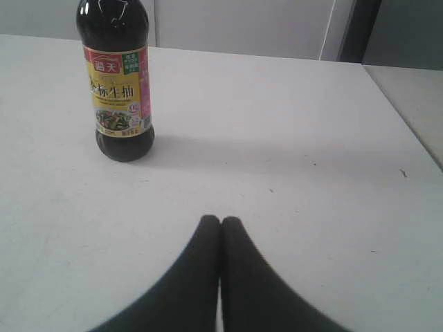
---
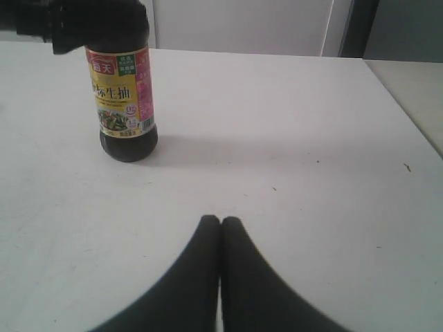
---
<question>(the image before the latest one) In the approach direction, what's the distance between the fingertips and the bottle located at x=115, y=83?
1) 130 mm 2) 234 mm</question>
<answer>2) 234 mm</answer>
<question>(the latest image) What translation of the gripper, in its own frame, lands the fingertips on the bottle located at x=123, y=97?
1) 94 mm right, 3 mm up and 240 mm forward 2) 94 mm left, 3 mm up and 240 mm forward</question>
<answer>2) 94 mm left, 3 mm up and 240 mm forward</answer>
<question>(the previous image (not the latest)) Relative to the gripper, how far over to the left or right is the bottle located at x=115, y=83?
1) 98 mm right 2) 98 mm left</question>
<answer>2) 98 mm left</answer>
